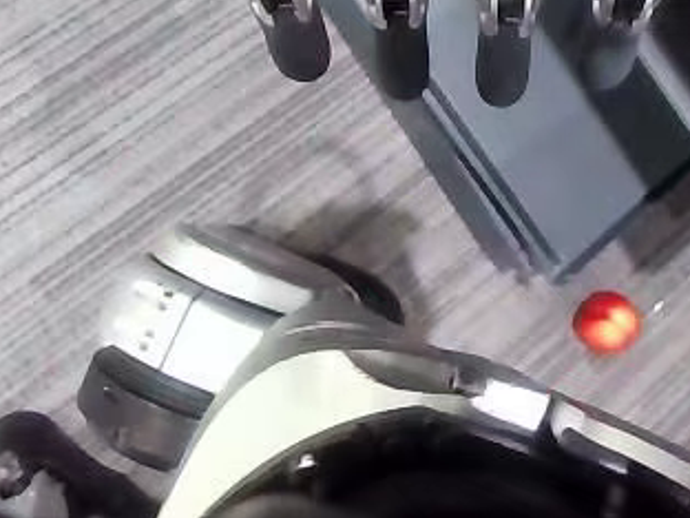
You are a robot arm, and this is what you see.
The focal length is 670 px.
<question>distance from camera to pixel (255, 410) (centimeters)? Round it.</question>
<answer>roughly 16 cm</answer>
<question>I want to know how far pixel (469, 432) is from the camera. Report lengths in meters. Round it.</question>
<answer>roughly 0.13 m</answer>
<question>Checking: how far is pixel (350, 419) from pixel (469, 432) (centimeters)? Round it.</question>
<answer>roughly 2 cm</answer>
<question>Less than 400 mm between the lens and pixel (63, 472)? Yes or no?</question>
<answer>no</answer>
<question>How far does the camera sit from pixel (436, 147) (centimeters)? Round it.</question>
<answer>roughly 60 cm</answer>
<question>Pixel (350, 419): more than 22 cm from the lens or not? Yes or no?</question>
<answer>no</answer>
